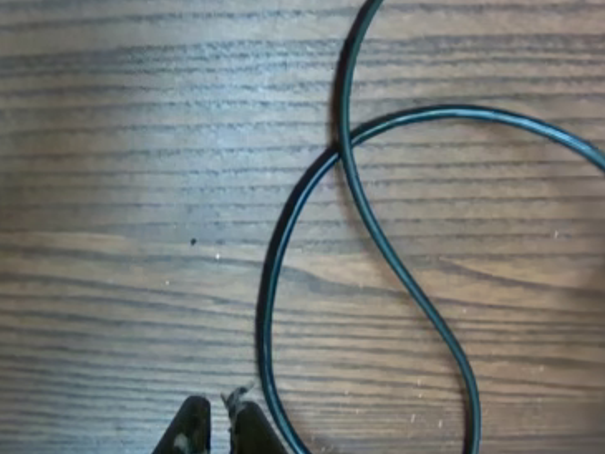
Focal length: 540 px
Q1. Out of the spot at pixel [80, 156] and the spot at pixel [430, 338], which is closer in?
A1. the spot at pixel [80, 156]

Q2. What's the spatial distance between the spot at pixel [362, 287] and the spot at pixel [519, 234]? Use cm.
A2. 6.7cm

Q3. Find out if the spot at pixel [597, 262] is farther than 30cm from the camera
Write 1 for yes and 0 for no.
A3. 0

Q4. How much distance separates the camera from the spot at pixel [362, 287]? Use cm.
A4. 20.5cm

